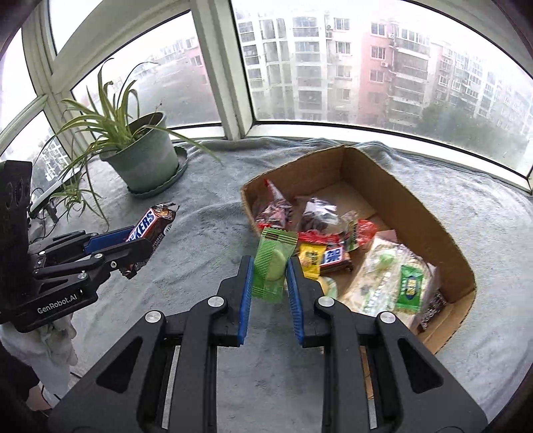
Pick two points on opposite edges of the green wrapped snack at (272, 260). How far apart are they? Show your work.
Real span ≈ 4.5 cm
Edge pixels: (263, 299), (281, 229)
Span in the image = √((281 - 263)² + (299 - 229)²) = 72 px
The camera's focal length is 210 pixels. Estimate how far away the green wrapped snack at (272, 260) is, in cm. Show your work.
Depth = focal length · real span / span in the image = 210 · 4.5 / 72 = 13.1 cm
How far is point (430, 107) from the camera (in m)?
0.263
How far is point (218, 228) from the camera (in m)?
0.279
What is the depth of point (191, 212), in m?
0.306
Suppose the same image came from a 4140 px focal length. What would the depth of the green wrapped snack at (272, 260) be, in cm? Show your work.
Depth = focal length · real span / span in the image = 4140 · 4.5 / 72 = 258.8 cm
